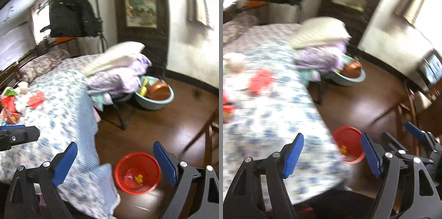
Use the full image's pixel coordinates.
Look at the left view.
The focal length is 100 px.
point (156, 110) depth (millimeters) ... 860
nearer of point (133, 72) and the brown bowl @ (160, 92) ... point (133, 72)
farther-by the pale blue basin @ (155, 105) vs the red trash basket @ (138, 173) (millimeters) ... 274
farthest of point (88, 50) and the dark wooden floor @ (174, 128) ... point (88, 50)
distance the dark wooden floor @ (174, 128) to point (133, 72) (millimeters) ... 545
